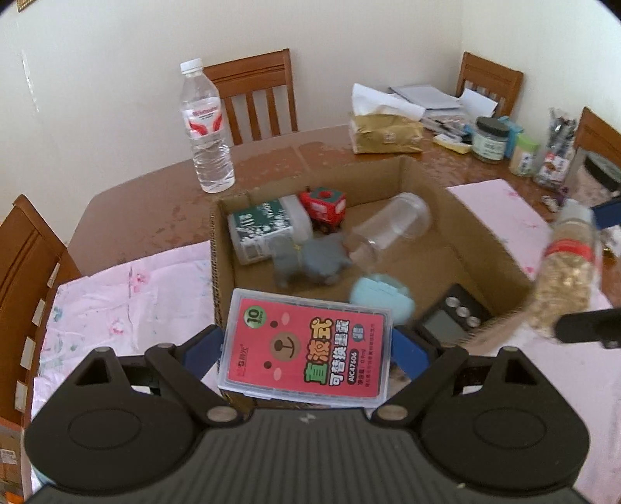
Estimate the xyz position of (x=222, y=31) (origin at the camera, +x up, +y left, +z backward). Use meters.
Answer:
(0.871, 0.323, -0.807)

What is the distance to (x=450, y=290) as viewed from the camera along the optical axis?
25.2cm

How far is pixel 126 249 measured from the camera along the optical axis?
1.246ft

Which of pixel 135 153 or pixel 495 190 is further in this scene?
pixel 135 153

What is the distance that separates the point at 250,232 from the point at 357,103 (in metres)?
0.34

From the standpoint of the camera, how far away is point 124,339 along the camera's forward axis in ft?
0.88

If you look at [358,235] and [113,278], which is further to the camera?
[113,278]

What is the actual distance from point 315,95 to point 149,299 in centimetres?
113.2

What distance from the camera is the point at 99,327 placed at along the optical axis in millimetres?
281

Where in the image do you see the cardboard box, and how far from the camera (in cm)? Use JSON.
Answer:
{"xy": [458, 217], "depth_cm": 27.3}

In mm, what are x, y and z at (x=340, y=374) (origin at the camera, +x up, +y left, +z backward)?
(-55, -16, -132)

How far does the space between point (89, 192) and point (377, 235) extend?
1.39m

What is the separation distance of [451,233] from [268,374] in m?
0.26

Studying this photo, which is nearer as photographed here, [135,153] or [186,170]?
[186,170]

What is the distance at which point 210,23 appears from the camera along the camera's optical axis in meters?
0.77

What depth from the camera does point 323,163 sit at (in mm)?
481

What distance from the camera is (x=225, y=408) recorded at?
0.06 metres

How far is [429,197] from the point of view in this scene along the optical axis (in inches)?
12.51
